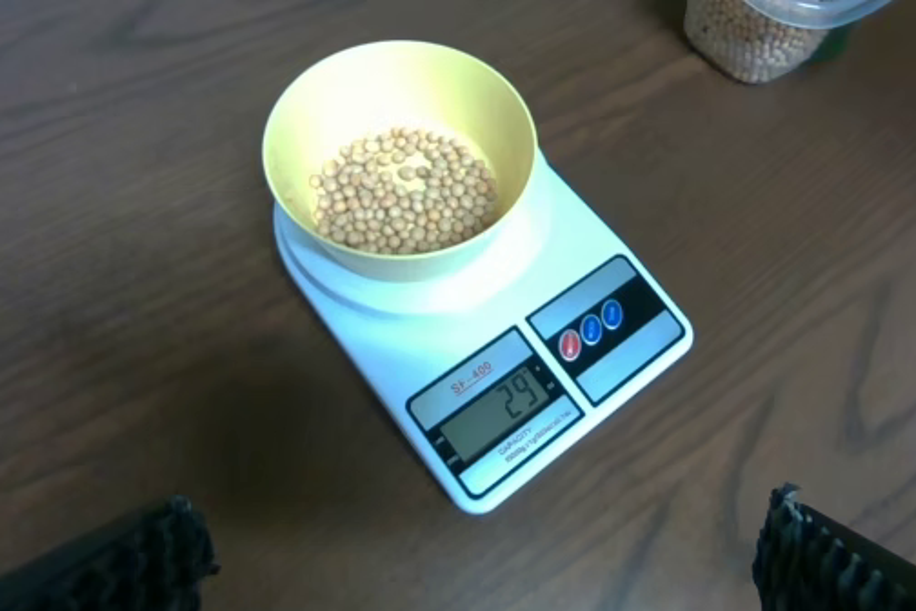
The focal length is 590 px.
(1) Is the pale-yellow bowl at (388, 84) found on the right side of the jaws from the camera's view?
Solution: No
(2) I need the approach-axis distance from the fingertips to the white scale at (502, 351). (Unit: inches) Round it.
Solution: 7 in
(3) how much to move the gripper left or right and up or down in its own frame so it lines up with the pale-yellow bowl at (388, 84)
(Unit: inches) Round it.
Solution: Left 2 in; up 2 in
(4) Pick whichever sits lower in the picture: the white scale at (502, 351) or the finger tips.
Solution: The finger tips
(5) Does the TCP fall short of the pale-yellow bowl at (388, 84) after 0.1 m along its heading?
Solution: Yes
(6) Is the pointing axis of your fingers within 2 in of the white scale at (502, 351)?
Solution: No
